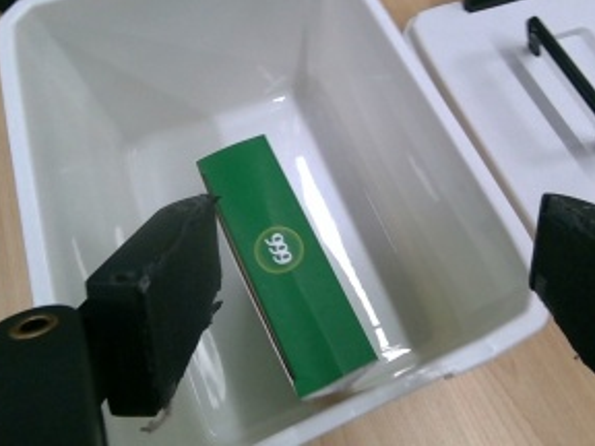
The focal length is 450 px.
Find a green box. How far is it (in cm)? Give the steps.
Position in the image: (300, 298)
Edge pixels: (223, 148), (342, 385)
Apparent span = √((342 − 223)² + (385 − 148)²) = 265 px
True span ≈ 9.3 cm
Depth = focal length × true span ÷ apparent span = 450 × 9.3 ÷ 265 = 15.8 cm
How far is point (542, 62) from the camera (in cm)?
34.5
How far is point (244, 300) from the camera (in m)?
0.285
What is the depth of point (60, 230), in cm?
18.7
